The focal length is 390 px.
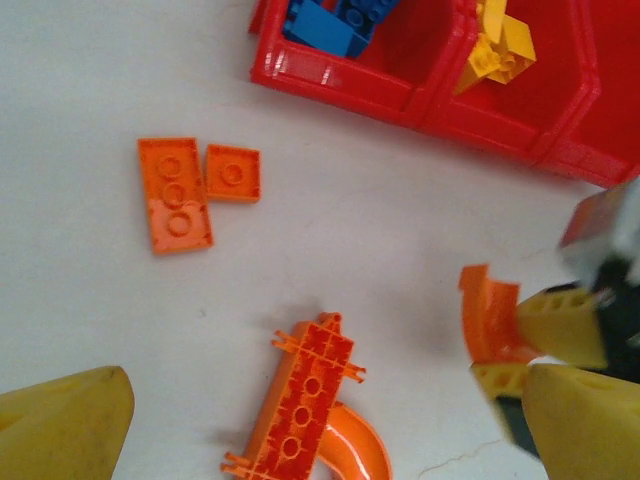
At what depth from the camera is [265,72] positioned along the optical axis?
9.06 inches

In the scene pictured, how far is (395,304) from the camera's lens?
274mm

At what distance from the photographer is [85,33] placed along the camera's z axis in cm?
22.4

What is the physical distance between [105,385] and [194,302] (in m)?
0.136

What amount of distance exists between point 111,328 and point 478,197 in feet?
0.928

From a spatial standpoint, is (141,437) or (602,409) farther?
(141,437)

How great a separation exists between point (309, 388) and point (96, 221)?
146 millimetres

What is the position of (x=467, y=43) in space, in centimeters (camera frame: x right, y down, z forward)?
(9.2, -12.3, 24.4)

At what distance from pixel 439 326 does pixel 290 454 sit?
0.460 ft

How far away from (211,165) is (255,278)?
7.2cm

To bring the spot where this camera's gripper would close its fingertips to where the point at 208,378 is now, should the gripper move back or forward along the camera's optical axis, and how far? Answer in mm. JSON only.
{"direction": "forward", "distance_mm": 121}

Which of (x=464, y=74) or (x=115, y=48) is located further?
(x=464, y=74)

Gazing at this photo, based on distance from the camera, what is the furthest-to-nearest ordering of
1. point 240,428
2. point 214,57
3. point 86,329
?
1. point 214,57
2. point 240,428
3. point 86,329

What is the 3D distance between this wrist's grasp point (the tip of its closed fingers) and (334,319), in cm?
13.7

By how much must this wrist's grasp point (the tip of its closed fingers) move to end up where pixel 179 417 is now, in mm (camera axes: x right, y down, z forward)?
(-76, 59, 111)

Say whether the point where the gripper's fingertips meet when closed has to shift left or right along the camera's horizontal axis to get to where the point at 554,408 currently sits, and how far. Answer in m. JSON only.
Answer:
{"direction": "right", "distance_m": 0.047}

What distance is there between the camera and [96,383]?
83 millimetres

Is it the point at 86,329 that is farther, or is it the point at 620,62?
the point at 620,62

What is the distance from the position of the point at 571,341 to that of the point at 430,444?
4.54 inches

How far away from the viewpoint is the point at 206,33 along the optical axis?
0.256 m

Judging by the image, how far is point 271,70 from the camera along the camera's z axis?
231mm

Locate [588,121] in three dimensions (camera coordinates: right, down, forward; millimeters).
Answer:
(272, -120, 395)

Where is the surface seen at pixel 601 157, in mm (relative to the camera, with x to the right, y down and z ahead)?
(243, -71, 336)

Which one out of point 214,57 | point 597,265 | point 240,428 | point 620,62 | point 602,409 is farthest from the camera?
point 620,62

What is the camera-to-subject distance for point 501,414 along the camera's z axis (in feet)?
0.629

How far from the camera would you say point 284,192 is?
0.840 ft

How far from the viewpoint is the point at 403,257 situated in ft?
0.933
